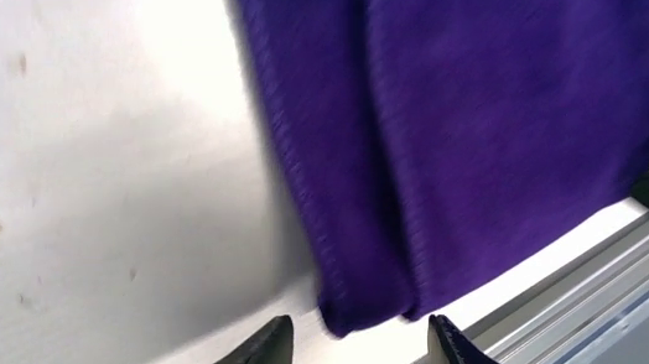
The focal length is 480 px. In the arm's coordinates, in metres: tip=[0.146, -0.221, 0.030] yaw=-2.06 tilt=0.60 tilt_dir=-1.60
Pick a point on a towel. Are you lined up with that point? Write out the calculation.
Towel: pixel (369, 293)
Where the gripper would land if it went straight down: (352, 308)
Error right in the picture ≈ 0.008 m
Error up in the picture ≈ 0.003 m
Picture right, in the arm's axes = (cos(yaw), sin(yaw)) = (cos(-2.06), sin(-2.06)) = (-0.470, -0.883)
Picture up, in the arm's axes = (-sin(yaw), cos(yaw)) = (0.883, -0.470)
Move = error right · picture right + error up · picture up = 0.008 · (-0.470, -0.883) + 0.003 · (0.883, -0.470) = (-0.001, -0.008) m
Goal = tip + move = (0.146, -0.221) + (-0.001, -0.008) = (0.145, -0.229) m
Distance to move = √((-0.001)² + (-0.008)²) = 0.008 m
Lined up (within 0.02 m)? 0.008 < 0.02, so yes
